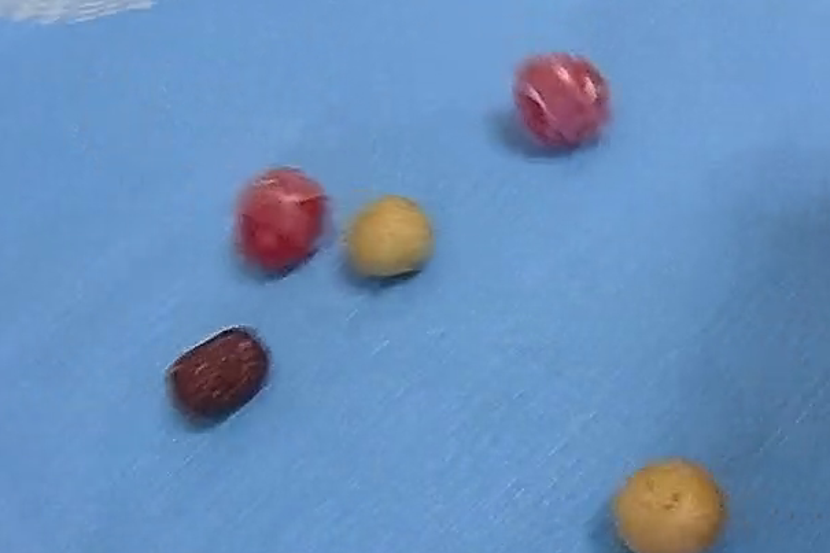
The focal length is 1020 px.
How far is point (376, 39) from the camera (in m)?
0.376
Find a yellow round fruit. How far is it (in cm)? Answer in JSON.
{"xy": [667, 511], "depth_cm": 23.8}
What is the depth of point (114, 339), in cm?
32.6
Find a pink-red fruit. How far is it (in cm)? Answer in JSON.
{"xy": [560, 98], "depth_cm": 31.5}
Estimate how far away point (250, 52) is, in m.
0.388
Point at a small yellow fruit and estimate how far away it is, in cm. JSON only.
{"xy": [388, 235], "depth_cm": 30.2}
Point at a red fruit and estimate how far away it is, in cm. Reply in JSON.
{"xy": [281, 214], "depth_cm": 31.2}
